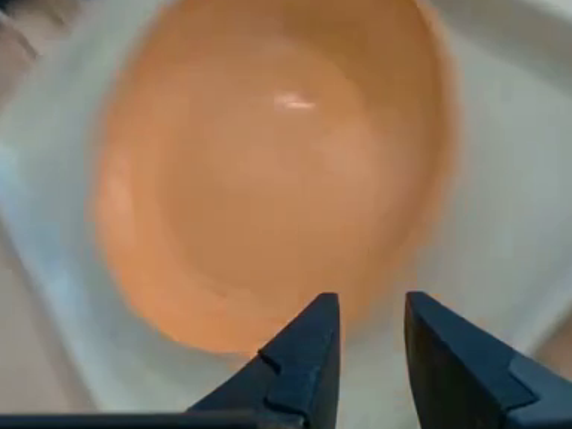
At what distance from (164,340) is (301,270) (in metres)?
0.11

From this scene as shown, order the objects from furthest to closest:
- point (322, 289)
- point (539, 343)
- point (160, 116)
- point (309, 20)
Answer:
point (160, 116) > point (309, 20) > point (322, 289) > point (539, 343)

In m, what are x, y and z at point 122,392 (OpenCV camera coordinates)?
(-0.107, 0.118, 0.327)

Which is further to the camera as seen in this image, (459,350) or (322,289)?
(322,289)

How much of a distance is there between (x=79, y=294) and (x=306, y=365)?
34.4cm

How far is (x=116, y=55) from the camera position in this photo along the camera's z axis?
1.486 ft

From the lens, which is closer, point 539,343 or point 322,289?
point 539,343

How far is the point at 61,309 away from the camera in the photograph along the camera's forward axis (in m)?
0.38

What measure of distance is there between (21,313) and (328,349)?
1.273 feet

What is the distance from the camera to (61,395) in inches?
13.68

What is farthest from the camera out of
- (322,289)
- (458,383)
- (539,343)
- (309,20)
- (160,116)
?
(160,116)

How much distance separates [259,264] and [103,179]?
12.8 centimetres

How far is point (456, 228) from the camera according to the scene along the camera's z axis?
264mm

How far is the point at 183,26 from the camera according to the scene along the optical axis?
338mm

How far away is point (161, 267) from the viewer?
32.0 cm

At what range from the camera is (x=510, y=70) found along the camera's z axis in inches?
11.18

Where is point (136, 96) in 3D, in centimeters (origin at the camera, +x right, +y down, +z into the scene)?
(-10.3, -8.2, 35.0)

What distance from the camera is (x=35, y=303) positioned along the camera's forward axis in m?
0.39

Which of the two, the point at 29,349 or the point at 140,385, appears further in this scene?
the point at 29,349

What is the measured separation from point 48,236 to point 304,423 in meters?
0.41

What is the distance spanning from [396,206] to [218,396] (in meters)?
0.22

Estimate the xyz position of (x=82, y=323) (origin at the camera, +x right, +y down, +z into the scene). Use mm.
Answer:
(-147, 80, 363)

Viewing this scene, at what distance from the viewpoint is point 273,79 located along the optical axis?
13.22 inches
